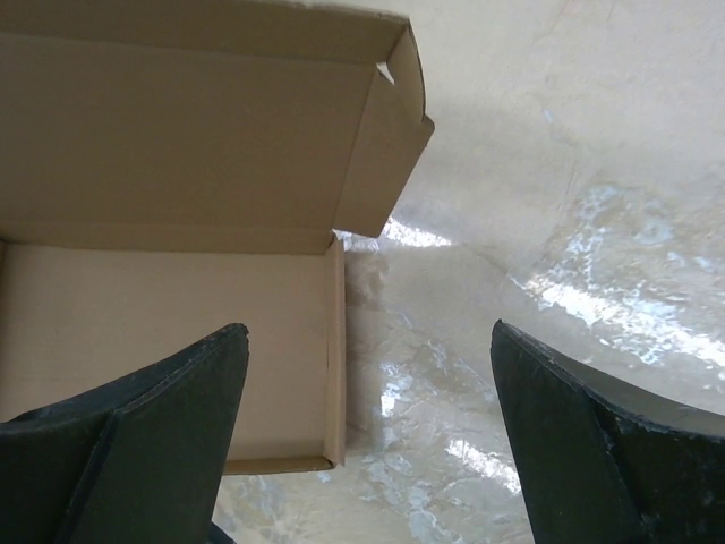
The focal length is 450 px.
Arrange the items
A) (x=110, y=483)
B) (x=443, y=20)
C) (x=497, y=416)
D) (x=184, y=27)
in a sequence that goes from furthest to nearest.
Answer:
(x=443, y=20)
(x=497, y=416)
(x=184, y=27)
(x=110, y=483)

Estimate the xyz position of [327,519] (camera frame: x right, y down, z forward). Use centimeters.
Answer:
(-2.7, 14.6, 26.9)

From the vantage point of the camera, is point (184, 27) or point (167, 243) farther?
point (167, 243)

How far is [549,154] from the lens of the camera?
0.829 ft

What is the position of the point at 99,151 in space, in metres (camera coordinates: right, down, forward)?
(-0.109, -0.051, 0.177)

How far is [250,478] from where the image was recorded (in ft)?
0.965

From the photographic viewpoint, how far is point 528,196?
25.3 cm

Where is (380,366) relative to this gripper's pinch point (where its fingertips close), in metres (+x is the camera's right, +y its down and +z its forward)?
(0.007, 0.036, 0.122)

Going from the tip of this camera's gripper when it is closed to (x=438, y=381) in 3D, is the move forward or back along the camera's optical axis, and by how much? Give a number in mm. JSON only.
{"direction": "forward", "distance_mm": 107}

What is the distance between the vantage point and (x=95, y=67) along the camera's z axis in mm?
138

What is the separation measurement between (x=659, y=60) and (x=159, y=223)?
28.4 centimetres

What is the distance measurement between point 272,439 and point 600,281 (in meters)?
0.205

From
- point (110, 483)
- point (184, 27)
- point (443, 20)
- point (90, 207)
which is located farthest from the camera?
point (443, 20)

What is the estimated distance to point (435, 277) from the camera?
0.267 m

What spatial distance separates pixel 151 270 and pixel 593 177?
10.32 inches

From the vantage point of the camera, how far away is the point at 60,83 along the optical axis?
14.4cm

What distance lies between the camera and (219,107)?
157mm

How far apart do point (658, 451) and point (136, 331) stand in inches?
10.61

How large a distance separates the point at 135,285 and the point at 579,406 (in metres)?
0.258

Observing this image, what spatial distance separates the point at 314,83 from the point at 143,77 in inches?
2.18

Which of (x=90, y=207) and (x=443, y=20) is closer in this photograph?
(x=90, y=207)

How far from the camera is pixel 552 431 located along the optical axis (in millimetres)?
99

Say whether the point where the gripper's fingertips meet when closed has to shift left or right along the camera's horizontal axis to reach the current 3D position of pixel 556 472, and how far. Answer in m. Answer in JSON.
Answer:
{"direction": "right", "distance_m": 0.042}

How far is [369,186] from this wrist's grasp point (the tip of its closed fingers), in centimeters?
8.4

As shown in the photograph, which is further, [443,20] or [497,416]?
[443,20]

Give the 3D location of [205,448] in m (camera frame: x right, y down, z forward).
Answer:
(-0.042, 0.043, 0.111)

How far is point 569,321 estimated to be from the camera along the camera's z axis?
0.235 m
